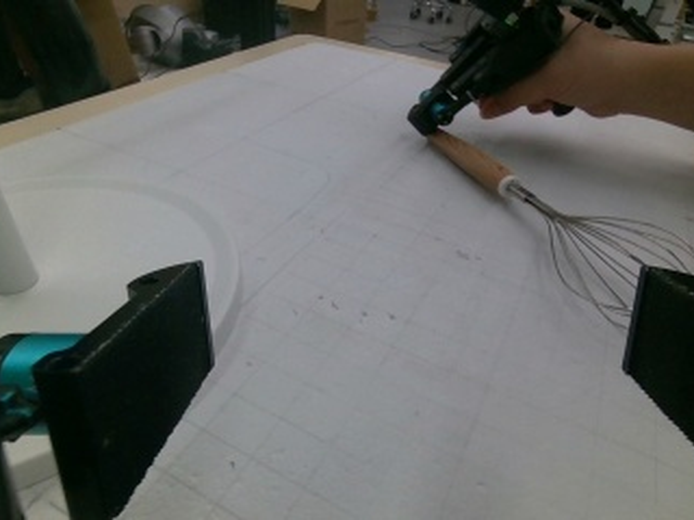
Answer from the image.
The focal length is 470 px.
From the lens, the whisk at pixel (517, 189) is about 13.1 inches away.
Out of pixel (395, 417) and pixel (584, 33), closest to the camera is pixel (395, 417).
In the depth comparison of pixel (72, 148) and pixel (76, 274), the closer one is pixel (76, 274).
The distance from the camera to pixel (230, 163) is 14.5 inches.
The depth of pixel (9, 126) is 15.6 inches.
